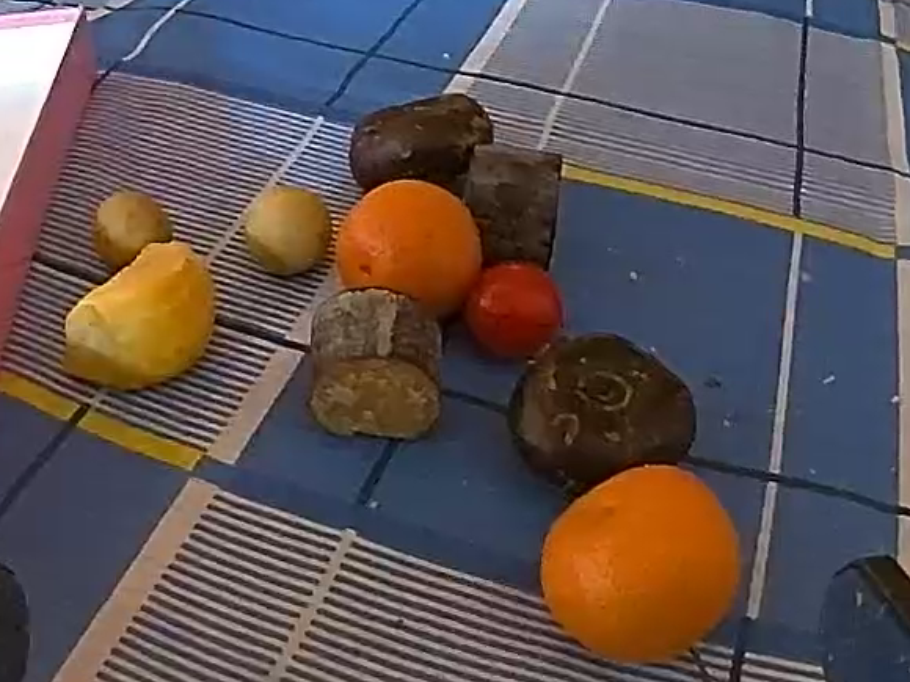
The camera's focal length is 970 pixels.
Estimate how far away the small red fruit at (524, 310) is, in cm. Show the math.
Physical size ~ 2.7 cm
Edges: (461, 315), (561, 308)
Size in pixels = sqrt((561 - 461)**2 + (315 - 308)**2) = 100 px
Distance = focal length * physical size / size in pixels = 970 * 2.7 / 100 = 26.2 cm
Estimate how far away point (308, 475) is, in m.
0.235
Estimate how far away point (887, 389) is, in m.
0.259
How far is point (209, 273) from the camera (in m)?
0.291
